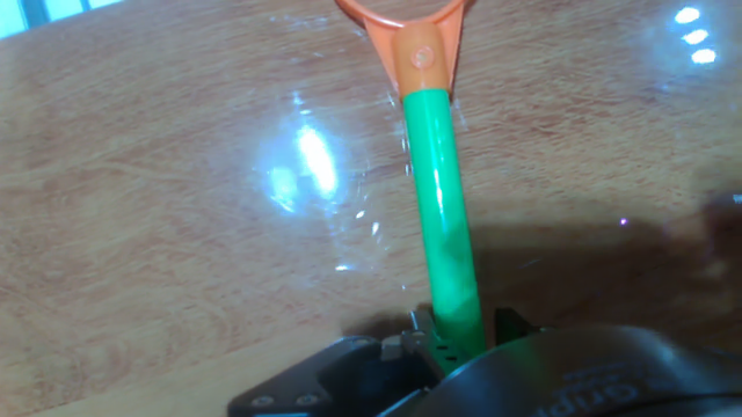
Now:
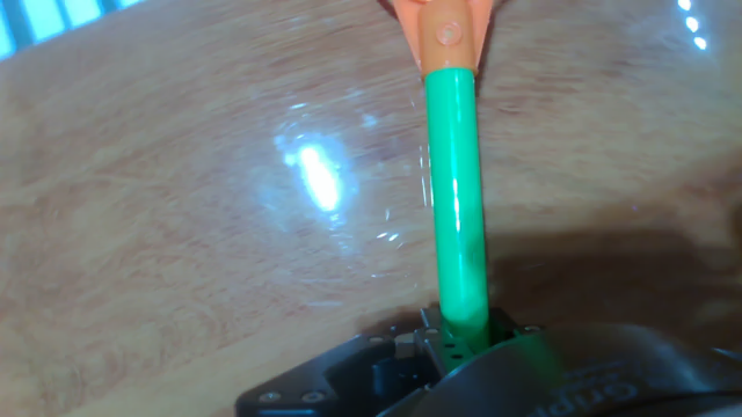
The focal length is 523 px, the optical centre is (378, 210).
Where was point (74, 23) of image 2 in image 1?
[94, 5]
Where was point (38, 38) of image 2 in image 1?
[54, 17]
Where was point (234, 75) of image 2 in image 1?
[262, 71]
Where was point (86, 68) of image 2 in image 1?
[104, 50]
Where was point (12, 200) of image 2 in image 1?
[17, 183]
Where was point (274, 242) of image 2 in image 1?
[291, 246]
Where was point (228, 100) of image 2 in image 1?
[254, 96]
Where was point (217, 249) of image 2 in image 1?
[232, 249]
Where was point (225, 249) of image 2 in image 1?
[240, 250]
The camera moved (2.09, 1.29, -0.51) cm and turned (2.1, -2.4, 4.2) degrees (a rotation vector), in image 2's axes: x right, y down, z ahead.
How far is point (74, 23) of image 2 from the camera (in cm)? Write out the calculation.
Match in image 1: (94, 5)
Lens distortion: small
Without the rotation = (94, 5) rotated by (-2.1, 2.4, -4.2) degrees = (112, 51)
Shift in x = 112 - 74 = 38 px
Pixels from centre = 112 - 378 = -266 px
Depth = (focal length * move right - pixels from centre * move ahead) / shift = (523 * 2.09 - (-266) * (-0.51)) / 38 = (1093.07 - 135.66) / 38 = 957.41 / 38 = 25.2 cm
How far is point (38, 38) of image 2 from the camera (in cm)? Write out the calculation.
Match in image 1: (54, 17)
Lens distortion: small
Without the rotation = (54, 17) rotated by (-2.1, 2.4, -4.2) degrees = (75, 65)
Shift in x = 75 - 38 = 37 px
Pixels from centre = 75 - 378 = -303 px
Depth = (focal length * move right - pixels from centre * move ahead) / shift = (523 * 2.09 - (-303) * (-0.51)) / 37 = (1093.07 - 154.53) / 37 = 938.54 / 37 = 25.4 cm
